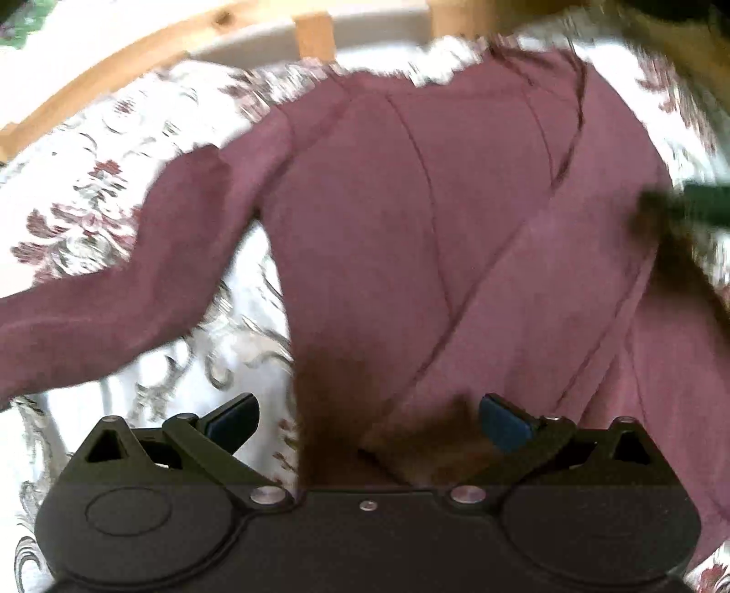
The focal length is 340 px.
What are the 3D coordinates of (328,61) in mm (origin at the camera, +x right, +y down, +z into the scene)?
(-53, -332, 353)

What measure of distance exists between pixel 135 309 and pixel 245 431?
0.510 ft

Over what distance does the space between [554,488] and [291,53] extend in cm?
49.9

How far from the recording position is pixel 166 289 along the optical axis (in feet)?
0.690

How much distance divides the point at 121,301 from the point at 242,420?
0.169m

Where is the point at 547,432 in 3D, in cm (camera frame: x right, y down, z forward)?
(5.1, 3.3, 8.4)

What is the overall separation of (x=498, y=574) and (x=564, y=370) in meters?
0.165

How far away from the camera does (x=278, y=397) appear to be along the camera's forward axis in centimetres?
19.3

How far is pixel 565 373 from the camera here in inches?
6.76

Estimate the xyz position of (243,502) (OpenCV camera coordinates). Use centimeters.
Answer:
(-2.4, 3.7, 5.6)

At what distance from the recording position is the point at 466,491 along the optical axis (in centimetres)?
6.0

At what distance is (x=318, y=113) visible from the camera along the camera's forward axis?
29.0 cm

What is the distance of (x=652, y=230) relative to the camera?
0.211 meters

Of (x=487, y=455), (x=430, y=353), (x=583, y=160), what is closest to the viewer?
(x=487, y=455)

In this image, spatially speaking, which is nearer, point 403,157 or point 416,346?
point 416,346

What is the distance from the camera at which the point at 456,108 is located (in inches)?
10.65

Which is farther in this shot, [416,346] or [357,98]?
[357,98]

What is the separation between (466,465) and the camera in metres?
0.156

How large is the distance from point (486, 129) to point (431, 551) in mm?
309

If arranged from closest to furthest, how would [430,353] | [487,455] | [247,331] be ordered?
[487,455], [430,353], [247,331]

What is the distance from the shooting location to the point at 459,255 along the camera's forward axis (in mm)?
212

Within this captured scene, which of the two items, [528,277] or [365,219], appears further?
[365,219]

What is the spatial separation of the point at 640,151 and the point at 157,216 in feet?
1.432
